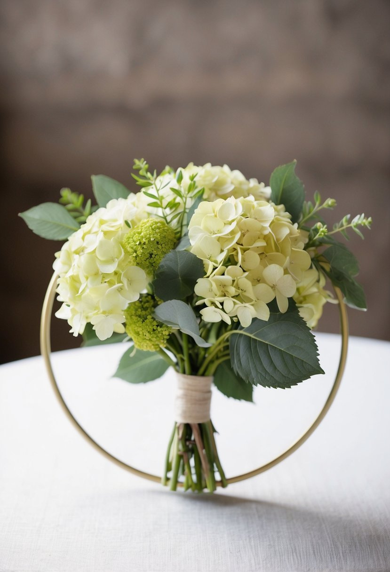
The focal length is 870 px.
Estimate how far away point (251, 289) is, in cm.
81.7
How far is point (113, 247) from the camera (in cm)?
84.6
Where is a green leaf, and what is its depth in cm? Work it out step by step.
Location: (275, 351)
Endpoints: (230, 353), (317, 350)
Size in pixels = √((317 - 230)² + (353 - 350)²) = 87 px
True size ≈ 8.4 cm
Depth = focal length · true size / size in pixels = 870 · 8.4 / 87 = 84.0 cm
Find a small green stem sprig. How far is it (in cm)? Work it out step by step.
Location: (161, 201)
Endpoints: (135, 159), (186, 218)
Size in pixels = √((186 - 135)² + (218 - 159)²) = 78 px
True size ≈ 8.1 cm
Depth = focal length · true size / size in pixels = 870 · 8.1 / 78 = 90.3 cm
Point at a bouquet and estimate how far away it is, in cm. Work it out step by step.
Location: (201, 288)
Endpoints: (23, 213), (312, 333)
Size in pixels = √((312 - 23)² + (333 - 213)²) = 313 px
True size ≈ 31.2 cm
Depth = focal length · true size / size in pixels = 870 · 31.2 / 313 = 86.7 cm
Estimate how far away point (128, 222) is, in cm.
87.1
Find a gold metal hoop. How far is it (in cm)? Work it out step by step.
Location: (157, 479)
Endpoints: (50, 376), (329, 405)
Size in pixels = √((329 - 50)² + (405 - 376)²) = 281 px
True size ≈ 30.6 cm
Depth = focal length · true size / size in pixels = 870 · 30.6 / 281 = 94.7 cm
